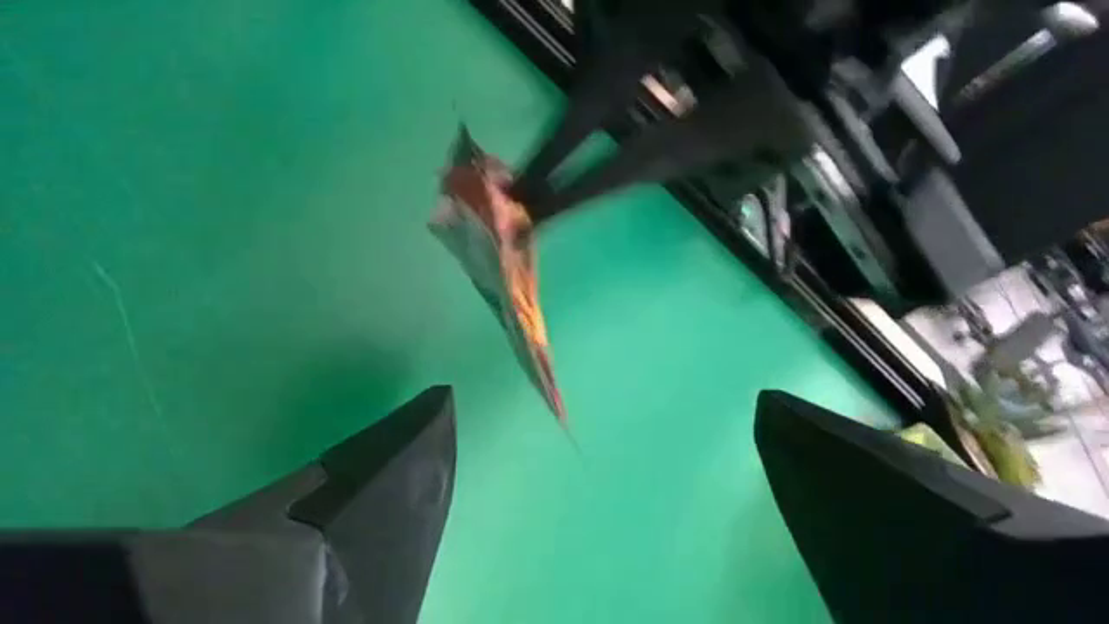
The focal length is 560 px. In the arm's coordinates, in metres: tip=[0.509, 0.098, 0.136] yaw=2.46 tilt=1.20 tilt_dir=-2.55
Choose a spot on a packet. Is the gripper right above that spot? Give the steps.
Packet: pixel (505, 267)
Going straight down, the gripper lands at: (364, 577)
Gap right in the image ≈ -0.022 m, after correcting for the viewing angle (in raw pixels, the point is right of the landing spot)
Gap up in the image ≈ 0.038 m
Image right, in the arm's axes = (cos(yaw), sin(yaw)) = (cos(2.46), sin(2.46)) = (-0.777, 0.630)
Image up, in the arm's axes = (-sin(yaw), cos(yaw)) = (-0.630, -0.777)
Move = gap right × image right + gap up × image up = -0.022 × (-0.777, 0.630) + 0.038 × (-0.630, -0.777) = (-0.007, -0.043) m
New position = tip + move = (0.509, 0.098) + (-0.007, -0.043) = (0.502, 0.055) m
Distance to move = √((-0.007)² + (-0.043)²) = 0.044 m
Lined up (within 0.02 m)? 0.044 ≥ 0.02, so no
